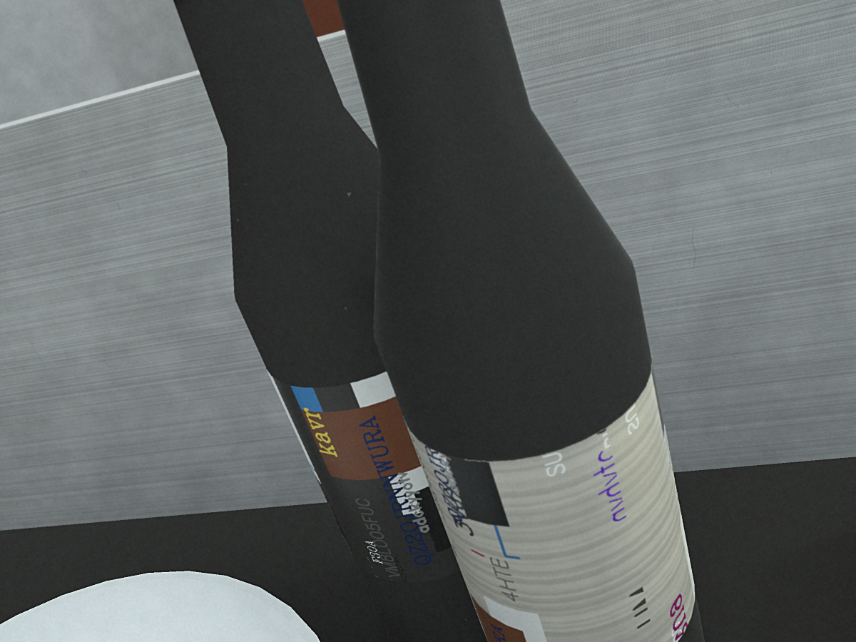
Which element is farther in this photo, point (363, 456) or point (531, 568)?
point (363, 456)

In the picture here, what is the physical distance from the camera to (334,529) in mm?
347

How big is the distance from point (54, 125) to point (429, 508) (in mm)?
540

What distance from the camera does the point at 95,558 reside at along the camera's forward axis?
1.238 ft

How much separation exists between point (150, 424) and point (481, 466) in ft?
2.257

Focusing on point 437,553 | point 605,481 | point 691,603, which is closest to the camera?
point 605,481

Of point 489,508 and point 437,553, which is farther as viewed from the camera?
point 437,553

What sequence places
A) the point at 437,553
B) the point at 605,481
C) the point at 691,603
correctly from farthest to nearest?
the point at 437,553
the point at 691,603
the point at 605,481

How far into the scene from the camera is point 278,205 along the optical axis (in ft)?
0.668

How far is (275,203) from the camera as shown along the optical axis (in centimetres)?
20.4

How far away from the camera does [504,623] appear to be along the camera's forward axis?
0.206 m

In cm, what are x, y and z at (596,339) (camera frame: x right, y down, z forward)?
(3.3, 0.4, 16.4)

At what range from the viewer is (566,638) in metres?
0.199

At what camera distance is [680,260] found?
0.607 m

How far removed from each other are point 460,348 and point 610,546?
0.062 meters

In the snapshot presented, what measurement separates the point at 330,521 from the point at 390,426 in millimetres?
143

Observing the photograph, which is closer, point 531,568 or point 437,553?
point 531,568

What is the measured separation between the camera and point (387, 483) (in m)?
0.234

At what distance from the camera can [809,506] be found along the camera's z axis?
28.6 centimetres

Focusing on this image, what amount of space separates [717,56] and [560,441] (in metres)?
0.436

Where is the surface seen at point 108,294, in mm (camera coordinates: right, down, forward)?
(-280, -23, 725)

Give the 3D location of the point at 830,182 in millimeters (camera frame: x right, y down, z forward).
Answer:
(271, -93, 556)

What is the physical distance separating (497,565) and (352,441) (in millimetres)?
56
